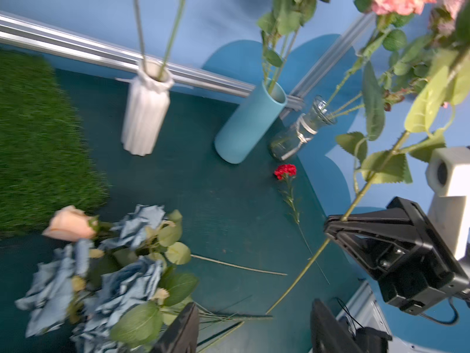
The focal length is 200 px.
### teleop check: sideways distance from claw to the blue vase?
left: 1.0 inches

### Distance of the blue vase from the lens?
roughly 18.5 inches

